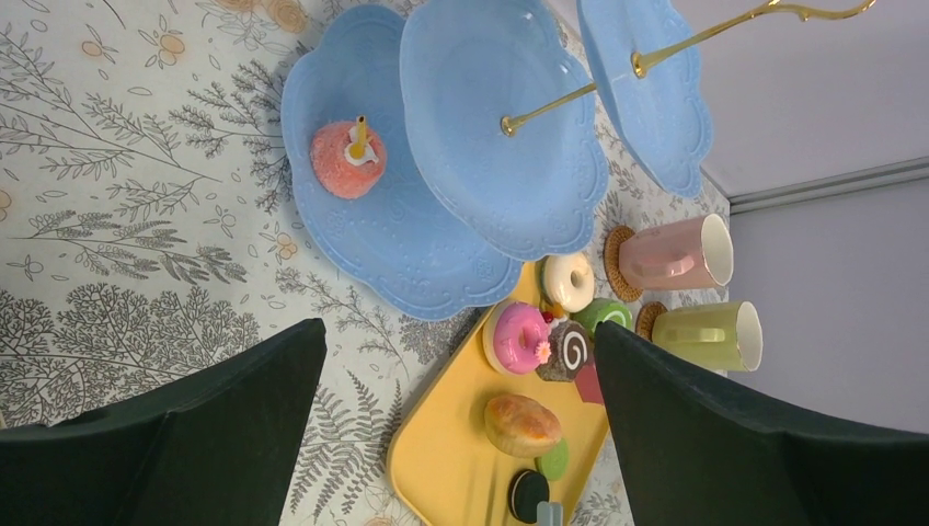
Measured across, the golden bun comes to 62 millimetres.
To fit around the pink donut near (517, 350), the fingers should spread 62 millimetres.
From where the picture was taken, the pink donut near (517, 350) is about 415 millimetres away.
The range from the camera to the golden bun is 383 millimetres.
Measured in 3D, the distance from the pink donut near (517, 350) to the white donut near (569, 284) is 105 millimetres.
